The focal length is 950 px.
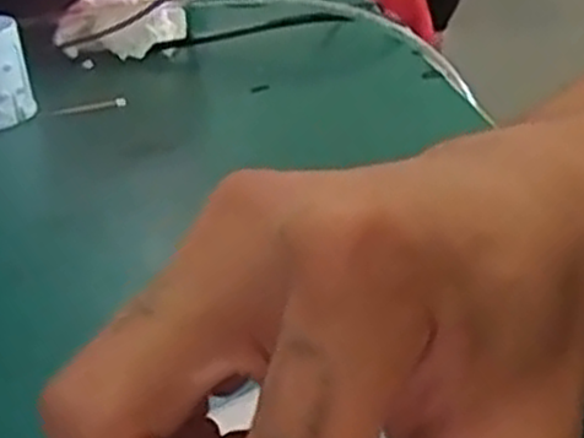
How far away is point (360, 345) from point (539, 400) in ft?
0.125

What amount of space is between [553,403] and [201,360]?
61 mm

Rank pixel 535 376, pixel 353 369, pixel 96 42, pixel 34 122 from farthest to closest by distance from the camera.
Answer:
pixel 96 42, pixel 34 122, pixel 535 376, pixel 353 369

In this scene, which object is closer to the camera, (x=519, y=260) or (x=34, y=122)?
(x=519, y=260)

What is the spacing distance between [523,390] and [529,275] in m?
0.019

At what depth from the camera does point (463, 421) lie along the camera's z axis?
6.35 inches

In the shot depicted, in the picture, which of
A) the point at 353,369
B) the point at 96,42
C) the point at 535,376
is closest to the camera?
the point at 353,369

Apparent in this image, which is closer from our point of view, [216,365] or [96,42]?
[216,365]

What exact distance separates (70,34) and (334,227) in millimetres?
490

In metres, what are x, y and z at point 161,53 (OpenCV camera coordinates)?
(-0.085, -0.107, 0.618)

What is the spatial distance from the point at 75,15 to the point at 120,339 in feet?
1.577

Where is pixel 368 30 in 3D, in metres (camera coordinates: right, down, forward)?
(0.050, -0.125, 0.649)

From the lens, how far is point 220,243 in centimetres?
16.2

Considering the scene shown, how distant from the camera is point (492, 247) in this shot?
0.527 ft

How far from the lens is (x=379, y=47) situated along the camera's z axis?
63.9 centimetres

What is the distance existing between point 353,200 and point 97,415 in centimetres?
5.3

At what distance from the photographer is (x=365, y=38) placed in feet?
2.108

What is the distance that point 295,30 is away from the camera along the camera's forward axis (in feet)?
2.077

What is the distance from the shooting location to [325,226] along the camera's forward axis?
0.489 ft

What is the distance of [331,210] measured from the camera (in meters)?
0.151

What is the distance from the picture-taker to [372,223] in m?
0.149

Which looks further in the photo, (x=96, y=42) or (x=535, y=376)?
(x=96, y=42)

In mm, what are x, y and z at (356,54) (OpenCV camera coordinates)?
(40, -105, 625)
